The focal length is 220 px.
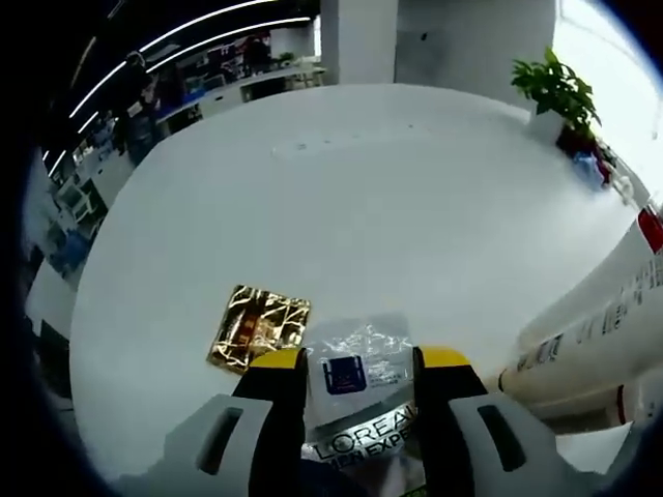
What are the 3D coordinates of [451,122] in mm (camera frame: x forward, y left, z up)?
(383, -217, 291)

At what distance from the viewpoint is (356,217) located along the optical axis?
0.190m

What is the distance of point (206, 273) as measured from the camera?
15.5 centimetres

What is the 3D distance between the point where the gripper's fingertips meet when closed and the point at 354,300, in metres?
0.028

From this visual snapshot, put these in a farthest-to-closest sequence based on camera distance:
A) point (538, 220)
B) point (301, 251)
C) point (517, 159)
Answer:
point (517, 159), point (538, 220), point (301, 251)

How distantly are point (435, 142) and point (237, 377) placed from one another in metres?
0.381

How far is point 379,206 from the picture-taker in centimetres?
19.8

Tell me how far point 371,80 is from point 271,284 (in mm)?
2679

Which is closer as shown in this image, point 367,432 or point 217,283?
point 367,432

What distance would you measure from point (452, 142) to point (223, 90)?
1.977 metres

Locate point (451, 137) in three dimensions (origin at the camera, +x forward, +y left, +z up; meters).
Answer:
(0.323, -0.177, 0.211)

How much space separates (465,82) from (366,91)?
2.079m

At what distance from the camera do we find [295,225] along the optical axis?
7.29 inches

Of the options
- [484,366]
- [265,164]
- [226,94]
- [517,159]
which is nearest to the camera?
[484,366]

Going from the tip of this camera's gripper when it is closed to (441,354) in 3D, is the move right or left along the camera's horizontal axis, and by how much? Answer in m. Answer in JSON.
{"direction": "right", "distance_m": 0.045}

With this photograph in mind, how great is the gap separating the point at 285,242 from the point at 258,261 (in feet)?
0.089

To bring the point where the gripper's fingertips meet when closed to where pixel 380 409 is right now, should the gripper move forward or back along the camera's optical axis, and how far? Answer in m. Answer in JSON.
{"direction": "back", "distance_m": 0.026}

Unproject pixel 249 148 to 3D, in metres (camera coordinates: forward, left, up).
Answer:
(0.296, 0.166, 0.172)

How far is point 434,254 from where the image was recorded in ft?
0.541

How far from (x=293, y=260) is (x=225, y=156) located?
0.855 ft

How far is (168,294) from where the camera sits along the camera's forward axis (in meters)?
0.141

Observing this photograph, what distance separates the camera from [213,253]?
0.168 meters

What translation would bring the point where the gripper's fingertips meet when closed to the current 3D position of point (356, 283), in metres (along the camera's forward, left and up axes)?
(0.026, -0.006, 0.031)

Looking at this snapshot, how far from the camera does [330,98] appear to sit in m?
0.484

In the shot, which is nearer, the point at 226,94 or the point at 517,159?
the point at 517,159

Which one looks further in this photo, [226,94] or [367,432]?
[226,94]

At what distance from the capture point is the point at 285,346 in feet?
0.402
